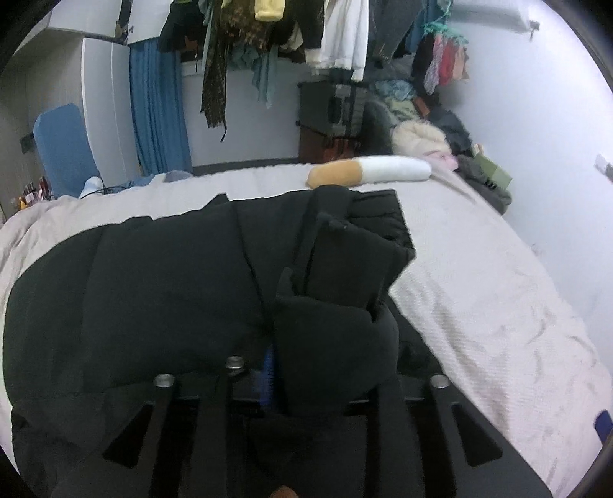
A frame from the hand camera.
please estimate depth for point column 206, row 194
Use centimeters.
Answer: Somewhere near 49.9 cm.
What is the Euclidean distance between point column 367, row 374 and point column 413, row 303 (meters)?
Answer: Close to 0.261 m.
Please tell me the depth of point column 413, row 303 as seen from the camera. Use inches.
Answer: About 11.5 in.
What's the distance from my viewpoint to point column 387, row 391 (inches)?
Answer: I'd say 2.4 in.
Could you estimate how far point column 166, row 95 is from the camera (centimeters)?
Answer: About 116.2 cm from the camera.
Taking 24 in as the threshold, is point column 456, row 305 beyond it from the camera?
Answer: No.
